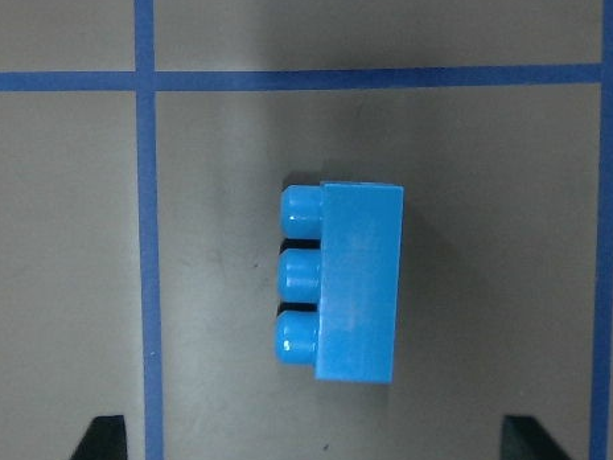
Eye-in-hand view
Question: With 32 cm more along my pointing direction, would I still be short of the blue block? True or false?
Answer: False

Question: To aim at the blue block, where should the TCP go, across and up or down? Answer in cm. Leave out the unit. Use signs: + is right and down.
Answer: [2.4, -0.9]

